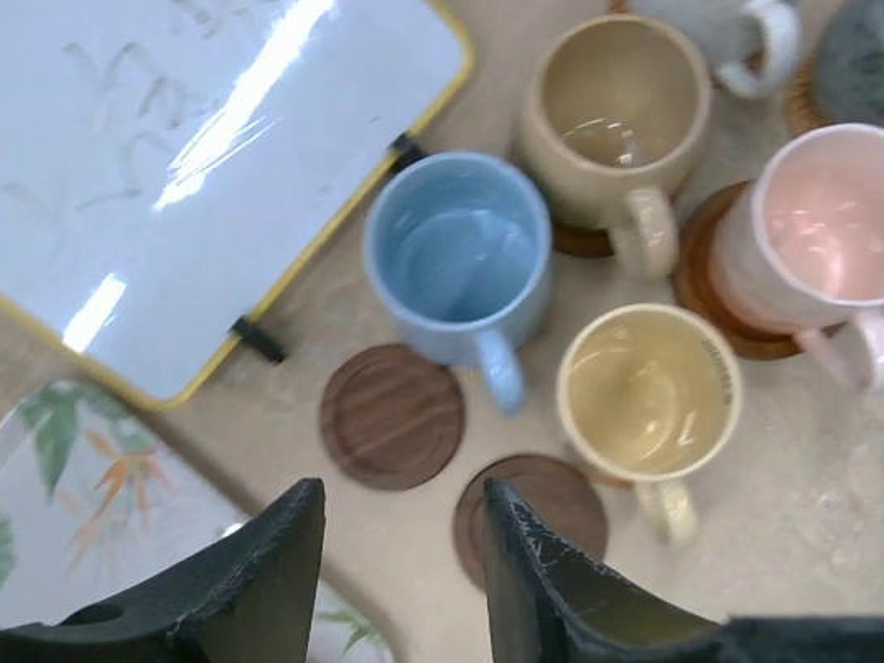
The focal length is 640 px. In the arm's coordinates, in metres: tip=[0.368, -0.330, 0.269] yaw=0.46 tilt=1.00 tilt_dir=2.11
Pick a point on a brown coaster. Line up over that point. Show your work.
Brown coaster: at (390, 407)
Where the gripper would land: (471, 491)
Gap right in the image: about -0.048 m
Gap up in the image: about 0.052 m
Image right, in the arm's axes = (cos(yaw), sin(yaw)) = (cos(0.46), sin(0.46)) = (0.896, 0.444)
Image up, in the arm's axes = (-sin(yaw), cos(yaw)) = (-0.444, 0.896)
Move = gap right * image right + gap up * image up = -0.048 * (0.896, 0.444) + 0.052 * (-0.444, 0.896) = (-0.066, 0.025) m
New position = tip + move = (0.368, -0.330) + (-0.066, 0.025) = (0.302, -0.305) m
Distance to move = sqrt((-0.066)^2 + 0.025^2) = 0.071 m
Already lined up (within 0.02 m)? 0.071 >= 0.02, so no
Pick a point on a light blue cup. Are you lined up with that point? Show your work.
Light blue cup: at (456, 234)
Where the gripper would land: (471, 491)
Gap right in the image: about -0.006 m
Gap up in the image: about 0.156 m
Image right, in the arm's axes = (cos(yaw), sin(yaw)) = (cos(0.46), sin(0.46)) = (0.896, 0.444)
Image up, in the arm's axes = (-sin(yaw), cos(yaw)) = (-0.444, 0.896)
Move = gap right * image right + gap up * image up = -0.006 * (0.896, 0.444) + 0.156 * (-0.444, 0.896) = (-0.075, 0.137) m
New position = tip + move = (0.368, -0.330) + (-0.075, 0.137) = (0.293, -0.193) m
Distance to move = sqrt((-0.075)^2 + 0.137^2) = 0.156 m
Lined up (within 0.02 m)? 0.156 >= 0.02, so no
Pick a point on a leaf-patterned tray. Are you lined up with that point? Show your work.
Leaf-patterned tray: at (73, 505)
Where the gripper would land: (471, 491)
Gap right in the image: about -0.256 m
Gap up in the image: about -0.009 m
Image right, in the arm's axes = (cos(yaw), sin(yaw)) = (cos(0.46), sin(0.46)) = (0.896, 0.444)
Image up, in the arm's axes = (-sin(yaw), cos(yaw)) = (-0.444, 0.896)
Move = gap right * image right + gap up * image up = -0.256 * (0.896, 0.444) + (-0.009) * (-0.444, 0.896) = (-0.225, -0.122) m
New position = tip + move = (0.368, -0.330) + (-0.225, -0.122) = (0.143, -0.452) m
Distance to move = sqrt((-0.225)^2 + (-0.122)^2) = 0.256 m
Lined up (within 0.02 m)? 0.256 >= 0.02, so no
